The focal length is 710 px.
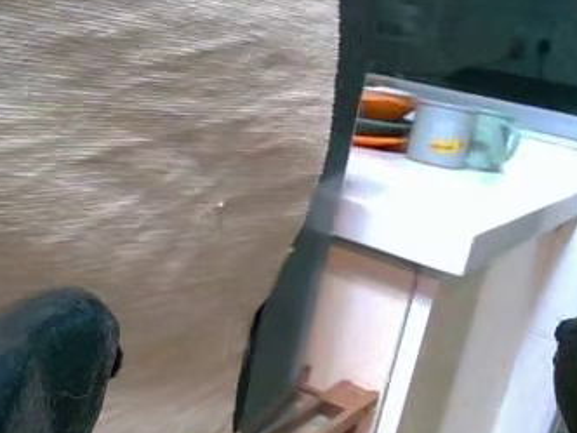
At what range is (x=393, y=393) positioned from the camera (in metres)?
0.606

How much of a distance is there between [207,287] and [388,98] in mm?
639

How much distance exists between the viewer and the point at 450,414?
2.501 ft

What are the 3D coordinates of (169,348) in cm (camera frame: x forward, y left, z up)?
(33.6, 5.8, -6.4)

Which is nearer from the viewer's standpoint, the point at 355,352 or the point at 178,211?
the point at 178,211

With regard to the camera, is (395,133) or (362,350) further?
(395,133)

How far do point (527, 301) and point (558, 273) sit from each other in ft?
0.247

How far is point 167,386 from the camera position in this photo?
0.346 m

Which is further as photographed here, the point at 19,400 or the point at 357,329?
the point at 357,329

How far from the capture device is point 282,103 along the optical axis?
34.1 cm

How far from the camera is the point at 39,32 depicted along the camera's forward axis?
0.224 metres

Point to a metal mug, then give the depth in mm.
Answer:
(449, 133), 899 mm

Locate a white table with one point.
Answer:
(463,211)

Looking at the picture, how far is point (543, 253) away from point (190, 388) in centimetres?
68.3

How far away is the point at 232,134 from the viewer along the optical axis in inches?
12.45

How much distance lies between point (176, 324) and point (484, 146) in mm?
677

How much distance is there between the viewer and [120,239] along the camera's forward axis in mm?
278

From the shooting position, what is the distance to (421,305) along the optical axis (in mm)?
585

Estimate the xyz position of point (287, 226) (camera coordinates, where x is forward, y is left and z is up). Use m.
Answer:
(0.385, 0.001, -0.006)
